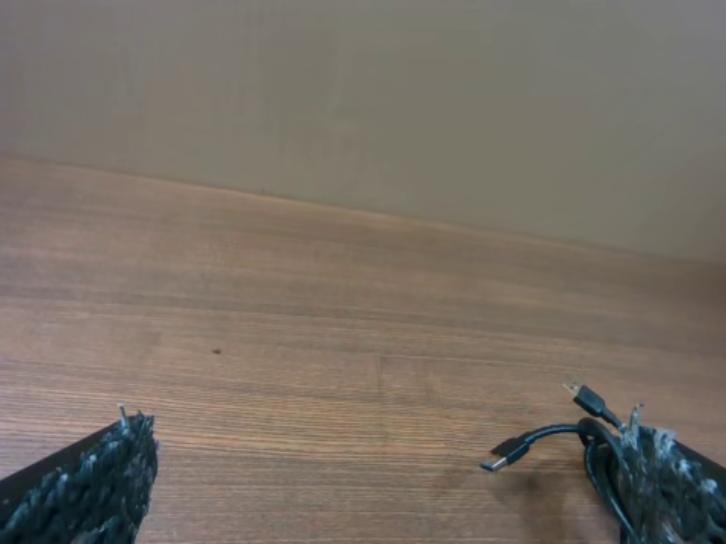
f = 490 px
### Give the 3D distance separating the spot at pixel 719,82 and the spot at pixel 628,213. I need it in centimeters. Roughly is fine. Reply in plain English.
Measured in 3D, the distance from the spot at pixel 719,82 to the spot at pixel 628,213 is 19 centimeters.

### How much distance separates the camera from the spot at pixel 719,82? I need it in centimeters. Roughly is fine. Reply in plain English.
In this image, the depth of the spot at pixel 719,82 is roughly 56 centimeters.

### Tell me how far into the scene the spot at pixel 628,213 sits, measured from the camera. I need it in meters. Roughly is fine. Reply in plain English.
The range from the camera to the spot at pixel 628,213 is 0.65 meters.

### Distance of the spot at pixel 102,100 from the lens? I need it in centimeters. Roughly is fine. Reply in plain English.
The spot at pixel 102,100 sits 55 centimeters from the camera.

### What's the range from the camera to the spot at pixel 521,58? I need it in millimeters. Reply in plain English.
The distance between the lens and the spot at pixel 521,58 is 541 millimeters.

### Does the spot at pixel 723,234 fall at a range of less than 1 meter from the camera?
Yes.

